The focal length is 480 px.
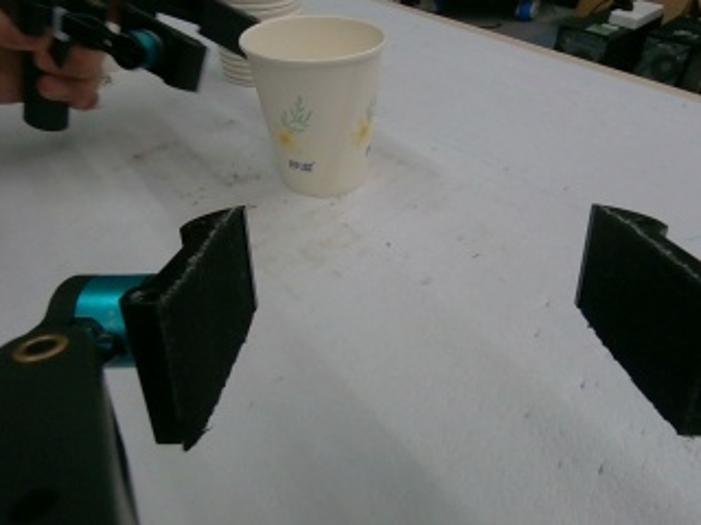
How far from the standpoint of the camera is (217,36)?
0.299 metres

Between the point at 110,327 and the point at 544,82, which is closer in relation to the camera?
the point at 110,327

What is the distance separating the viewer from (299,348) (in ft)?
0.645

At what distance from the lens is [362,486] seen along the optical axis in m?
0.155

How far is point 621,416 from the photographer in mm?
169

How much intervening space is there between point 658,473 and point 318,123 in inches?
8.01

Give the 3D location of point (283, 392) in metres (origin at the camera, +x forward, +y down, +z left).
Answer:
(0.182, 0.049, 0.025)

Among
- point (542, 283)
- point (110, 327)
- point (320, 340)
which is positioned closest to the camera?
point (110, 327)

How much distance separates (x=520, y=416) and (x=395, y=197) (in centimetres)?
14.3

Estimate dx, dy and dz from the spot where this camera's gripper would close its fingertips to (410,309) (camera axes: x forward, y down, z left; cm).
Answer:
(9.9, 1.4, -1.1)

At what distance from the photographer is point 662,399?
0.081 meters

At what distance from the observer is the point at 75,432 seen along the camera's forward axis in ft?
0.181

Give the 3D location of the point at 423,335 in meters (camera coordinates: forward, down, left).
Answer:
(0.199, 0.031, -0.031)

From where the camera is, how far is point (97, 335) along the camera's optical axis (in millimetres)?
79

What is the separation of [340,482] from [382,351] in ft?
0.180

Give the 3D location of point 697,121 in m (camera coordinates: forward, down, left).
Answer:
(0.337, -0.105, -0.258)

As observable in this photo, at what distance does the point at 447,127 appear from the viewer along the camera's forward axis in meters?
0.334

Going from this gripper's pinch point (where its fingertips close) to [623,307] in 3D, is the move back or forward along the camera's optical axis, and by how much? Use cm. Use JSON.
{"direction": "back", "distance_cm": 1.9}

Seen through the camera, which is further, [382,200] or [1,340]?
[382,200]

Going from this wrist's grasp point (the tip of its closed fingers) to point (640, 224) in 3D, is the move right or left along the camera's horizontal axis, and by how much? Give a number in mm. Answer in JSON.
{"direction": "right", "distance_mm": 42}

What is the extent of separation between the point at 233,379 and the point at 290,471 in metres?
0.044

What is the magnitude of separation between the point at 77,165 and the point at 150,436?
0.207 m

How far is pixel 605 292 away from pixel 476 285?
12.1 cm

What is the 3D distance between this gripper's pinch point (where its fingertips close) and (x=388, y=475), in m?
0.079

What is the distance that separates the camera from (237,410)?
0.581 feet

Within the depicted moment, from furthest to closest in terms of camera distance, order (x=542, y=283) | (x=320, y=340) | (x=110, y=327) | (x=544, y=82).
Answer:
(x=544, y=82) > (x=542, y=283) > (x=320, y=340) > (x=110, y=327)

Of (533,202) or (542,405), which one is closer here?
(542,405)
